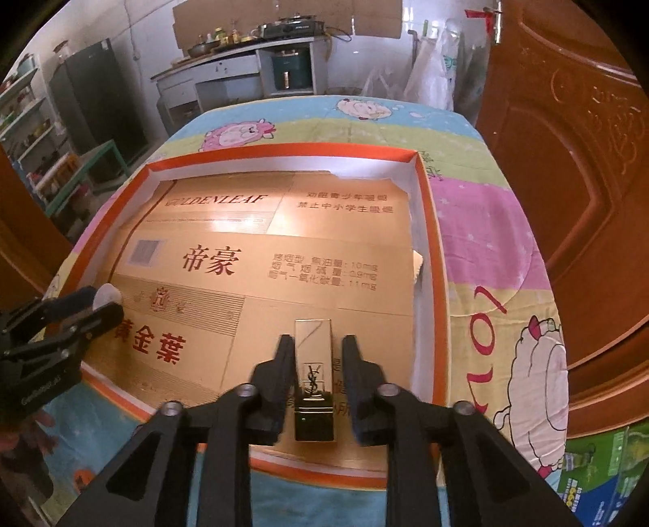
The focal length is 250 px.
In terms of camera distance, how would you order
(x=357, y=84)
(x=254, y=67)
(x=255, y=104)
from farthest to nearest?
1. (x=357, y=84)
2. (x=254, y=67)
3. (x=255, y=104)

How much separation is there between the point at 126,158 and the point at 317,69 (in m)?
2.071

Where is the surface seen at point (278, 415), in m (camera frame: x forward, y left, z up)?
(0.068, 0.013, -0.042)

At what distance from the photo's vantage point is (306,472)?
0.088 metres

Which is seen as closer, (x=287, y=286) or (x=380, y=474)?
(x=380, y=474)

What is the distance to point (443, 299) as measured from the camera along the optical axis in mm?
112

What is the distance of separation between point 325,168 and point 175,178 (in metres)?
0.177

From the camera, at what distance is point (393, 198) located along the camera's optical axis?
0.189 m

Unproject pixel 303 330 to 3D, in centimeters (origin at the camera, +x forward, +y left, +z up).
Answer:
(11.9, 0.8, -2.5)

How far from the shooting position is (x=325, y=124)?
0.293 metres

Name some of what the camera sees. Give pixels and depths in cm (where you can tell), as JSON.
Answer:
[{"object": "gold YSL lipstick case", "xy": [313, 381], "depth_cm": 10.6}, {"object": "orange wooden door", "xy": [588, 162]}]

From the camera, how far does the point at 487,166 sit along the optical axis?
234mm

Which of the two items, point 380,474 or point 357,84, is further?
point 357,84

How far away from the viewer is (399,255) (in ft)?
0.525

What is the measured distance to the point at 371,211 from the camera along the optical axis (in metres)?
0.184

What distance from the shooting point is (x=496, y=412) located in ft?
0.338

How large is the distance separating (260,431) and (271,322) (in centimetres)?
8.4

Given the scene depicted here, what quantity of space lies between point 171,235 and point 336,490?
219 millimetres
